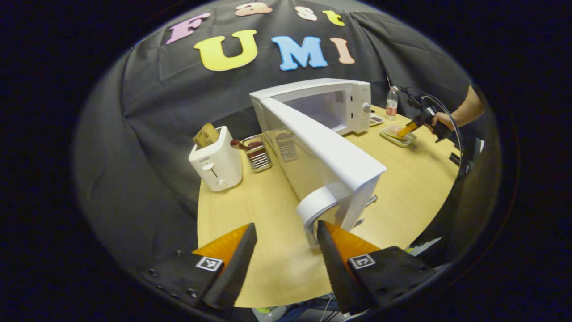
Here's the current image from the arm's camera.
Length of the straight line joining point (177, 197) and point (209, 80) in m?
Answer: 0.804
How far is point (209, 80) from where the picture was taken in m?
Answer: 0.516
Distance from camera: which is greater, point (352, 81) or point (363, 118)?
Answer: point (363, 118)
Which is the far one, point (167, 121) or point (177, 197)?
Answer: point (177, 197)
distance from camera to point (257, 179) in m?
Answer: 0.498
